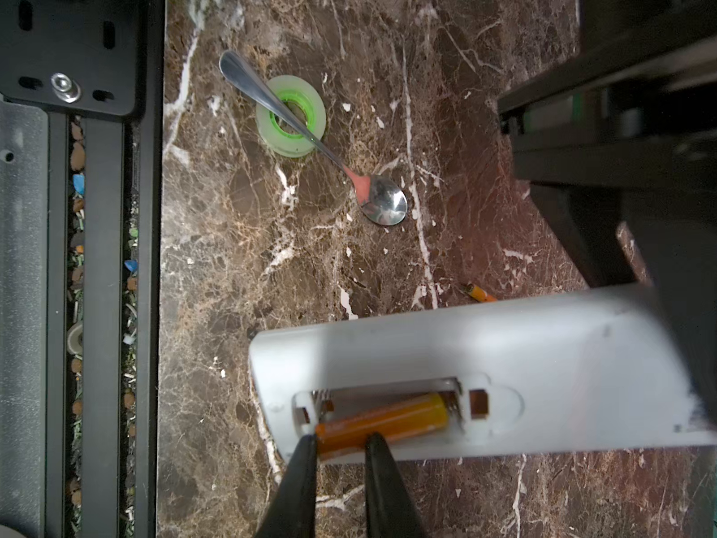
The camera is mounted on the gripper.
[request] Depth reading at the spot at pixel column 224, row 284 in mm? Just the number.
[reply] 212
[request] Measure the spot at pixel column 224, row 284 to the spot at pixel column 242, row 258, straight line. [mm] Just the number.
[reply] 21
[request] Camera-to-spot at pixel column 472, row 119 range in mm? Just the number.
[reply] 296
[request] Give me the depth of the spot at pixel column 328, row 351. [mm] Just the number.
[reply] 91
[request] The spot at pixel column 431, row 501 to the spot at pixel column 328, row 351, how far in mm? Just the number.
[reply] 270
[request] How much distance separates the camera from the spot at pixel column 242, row 258 in mm? Just the number.
[reply] 216
